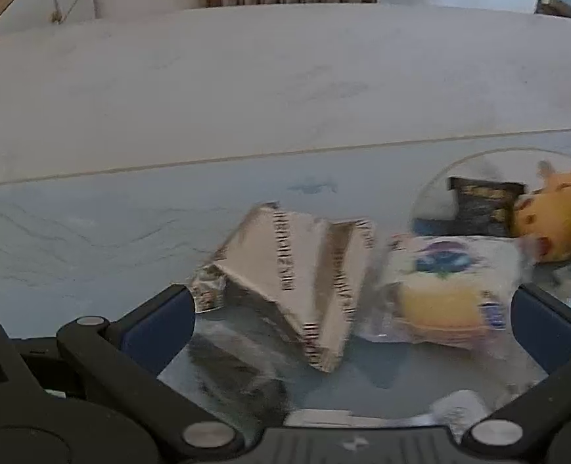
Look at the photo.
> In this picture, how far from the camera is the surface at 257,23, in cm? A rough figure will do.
I'd estimate 55 cm.
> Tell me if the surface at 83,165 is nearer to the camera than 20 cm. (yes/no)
No
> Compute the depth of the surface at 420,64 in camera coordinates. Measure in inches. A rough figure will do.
Depth: 19 in.
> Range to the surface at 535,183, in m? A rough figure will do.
The depth is 0.36 m.
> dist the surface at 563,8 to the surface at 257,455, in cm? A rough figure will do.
Around 341 cm, point to point.
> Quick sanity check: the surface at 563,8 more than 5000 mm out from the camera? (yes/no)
No
